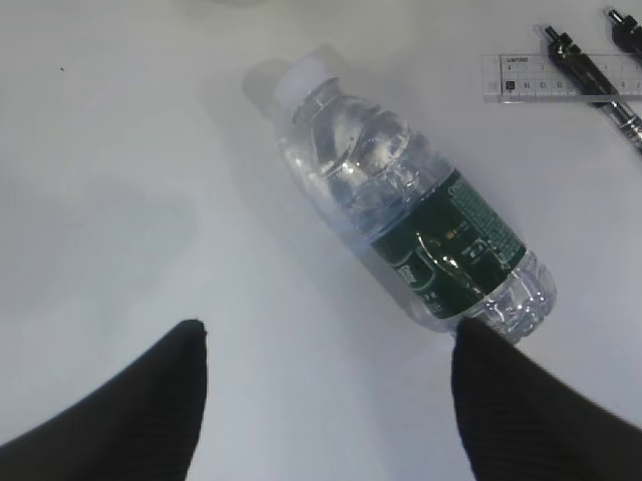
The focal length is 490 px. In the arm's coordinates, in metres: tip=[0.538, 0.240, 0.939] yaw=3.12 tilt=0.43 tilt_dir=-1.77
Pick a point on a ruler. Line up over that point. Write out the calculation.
Ruler: at (516, 79)
Spot straight below the gripper: (302, 295)
Gap right in the image ≈ 0.125 m
Gap up in the image ≈ 0.130 m
Image right, in the arm's axes = (cos(yaw), sin(yaw)) = (cos(3.12), sin(3.12)) = (-1.000, 0.022)
Image up, in the arm's axes = (-sin(yaw), cos(yaw)) = (-0.022, -1.000)
Move = gap right × image right + gap up × image up = 0.125 × (-1.000, 0.022) + 0.130 × (-0.022, -1.000) = (-0.128, -0.127) m
Goal = tip + move = (0.538, 0.240) + (-0.128, -0.127) = (0.410, 0.113) m
Length of the move = √((-0.128)² + (-0.127)²) = 0.180 m
Lined up before the move (within 0.02 m)? 0.180 ≥ 0.02, so no
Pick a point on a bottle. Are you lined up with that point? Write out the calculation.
Bottle: at (368, 170)
Spot straight below the gripper: (302, 295)
Gap right in the image ≈ 0.029 m
Gap up in the image ≈ 0.065 m
Image right, in the arm's axes = (cos(yaw), sin(yaw)) = (cos(3.12), sin(3.12)) = (-1.000, 0.022)
Image up, in the arm's axes = (-sin(yaw), cos(yaw)) = (-0.022, -1.000)
Move = gap right × image right + gap up × image up = 0.029 × (-1.000, 0.022) + 0.065 × (-0.022, -1.000) = (-0.030, -0.064) m
Goal = tip + move = (0.538, 0.240) + (-0.030, -0.064) = (0.508, 0.176) m
Length of the move = √((-0.030)² + (-0.064)²) = 0.071 m
Lined up (within 0.02 m)? 0.071 ≥ 0.02, so no
